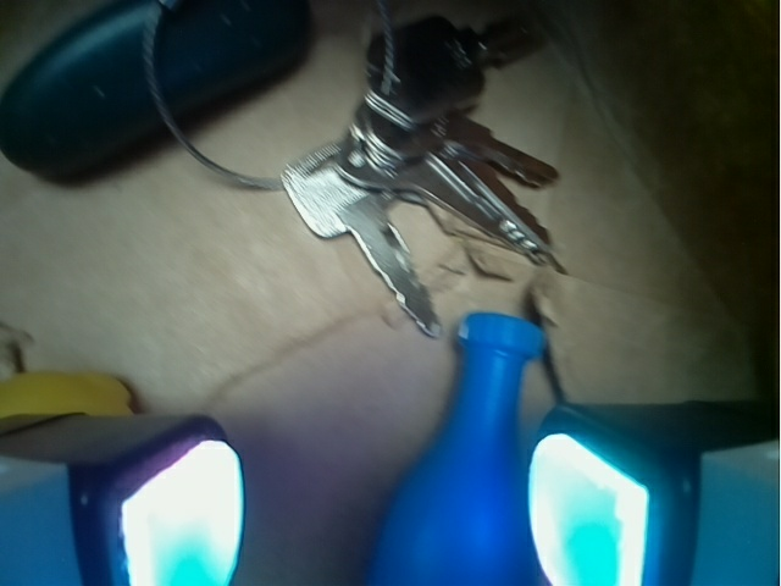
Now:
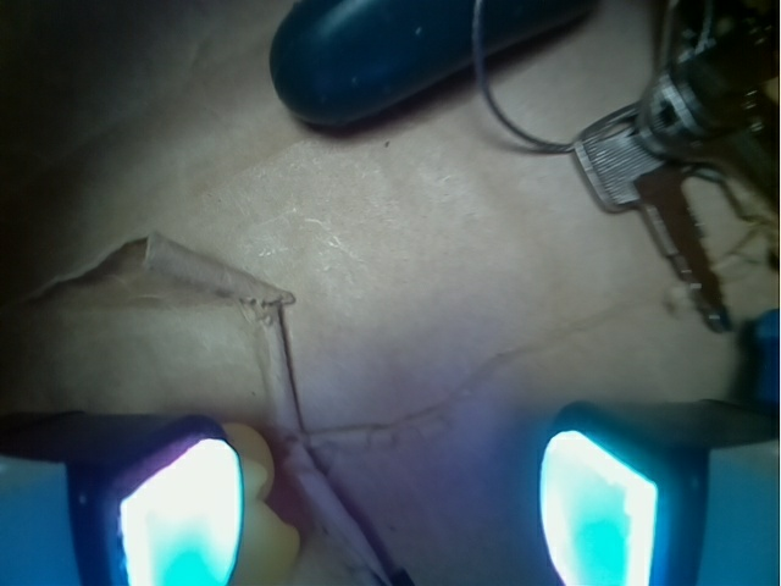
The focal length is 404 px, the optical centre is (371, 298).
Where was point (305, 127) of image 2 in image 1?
[40, 178]
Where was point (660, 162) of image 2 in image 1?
[365, 192]
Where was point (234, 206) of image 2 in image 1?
out of view
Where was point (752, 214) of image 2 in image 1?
[454, 230]
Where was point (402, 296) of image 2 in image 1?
[135, 328]
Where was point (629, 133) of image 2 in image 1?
[338, 168]
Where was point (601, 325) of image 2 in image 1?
[322, 338]
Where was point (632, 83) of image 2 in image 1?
[344, 123]
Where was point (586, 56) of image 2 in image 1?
[302, 101]
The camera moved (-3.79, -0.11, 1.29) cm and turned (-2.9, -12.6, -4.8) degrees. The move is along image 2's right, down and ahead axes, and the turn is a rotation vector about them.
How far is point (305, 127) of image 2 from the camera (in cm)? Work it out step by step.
In image 1: (40, 178)
Lens distortion: too large to triangulate
Depth by eye ≈ 8.5 cm
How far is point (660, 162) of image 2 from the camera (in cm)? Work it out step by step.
In image 1: (365, 192)
Lens distortion: too large to triangulate
Depth by eye ≈ 8.0 cm
